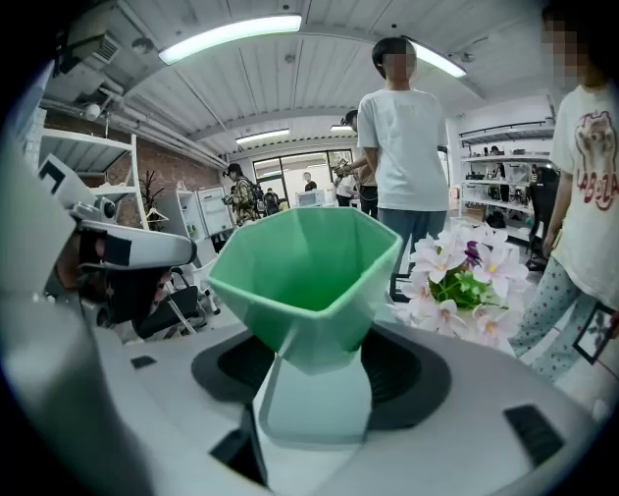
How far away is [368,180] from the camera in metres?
1.36

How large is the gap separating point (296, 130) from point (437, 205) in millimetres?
4129

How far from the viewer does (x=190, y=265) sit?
116.2 centimetres

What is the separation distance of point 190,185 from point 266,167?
2.37 m

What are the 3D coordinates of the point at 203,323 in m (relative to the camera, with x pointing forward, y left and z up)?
(1.214, 1.064, -0.755)

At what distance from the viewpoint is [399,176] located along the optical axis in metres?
0.55

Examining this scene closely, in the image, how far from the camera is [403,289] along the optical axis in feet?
0.69

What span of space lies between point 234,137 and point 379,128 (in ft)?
12.55

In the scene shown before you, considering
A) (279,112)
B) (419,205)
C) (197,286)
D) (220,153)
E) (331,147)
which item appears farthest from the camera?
(331,147)

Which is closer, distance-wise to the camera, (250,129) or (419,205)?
(419,205)

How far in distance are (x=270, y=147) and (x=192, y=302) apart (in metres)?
4.66

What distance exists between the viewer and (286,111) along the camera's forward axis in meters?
2.39

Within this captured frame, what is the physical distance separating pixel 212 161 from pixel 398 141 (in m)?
4.27

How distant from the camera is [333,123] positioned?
3.07 metres

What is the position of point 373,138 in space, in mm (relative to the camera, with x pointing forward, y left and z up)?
(576, -300, 520)

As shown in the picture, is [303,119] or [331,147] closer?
[303,119]

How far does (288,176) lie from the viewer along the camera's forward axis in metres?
4.47

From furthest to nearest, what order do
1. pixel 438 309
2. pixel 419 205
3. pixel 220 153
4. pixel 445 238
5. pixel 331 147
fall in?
pixel 331 147
pixel 220 153
pixel 419 205
pixel 445 238
pixel 438 309

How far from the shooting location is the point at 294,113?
2.42 m

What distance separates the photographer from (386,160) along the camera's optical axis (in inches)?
22.34

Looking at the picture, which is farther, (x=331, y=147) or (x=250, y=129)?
(x=331, y=147)

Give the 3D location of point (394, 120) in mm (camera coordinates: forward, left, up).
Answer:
(465, -366, 555)

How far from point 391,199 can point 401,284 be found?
1.380ft
